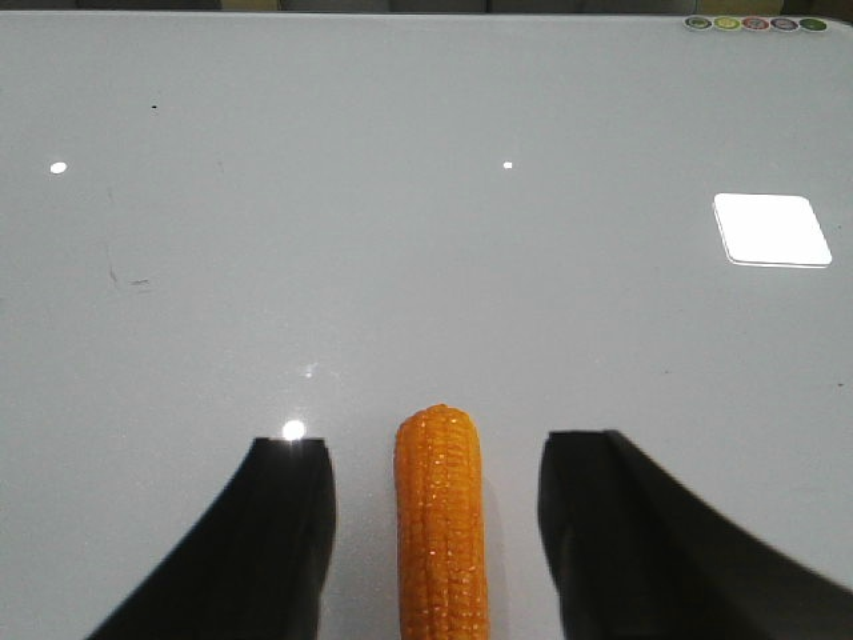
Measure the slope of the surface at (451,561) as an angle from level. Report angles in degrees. 7
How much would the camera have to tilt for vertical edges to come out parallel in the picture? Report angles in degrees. 50
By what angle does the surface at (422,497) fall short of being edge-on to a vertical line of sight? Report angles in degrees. 72
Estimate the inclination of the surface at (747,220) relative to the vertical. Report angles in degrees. 90
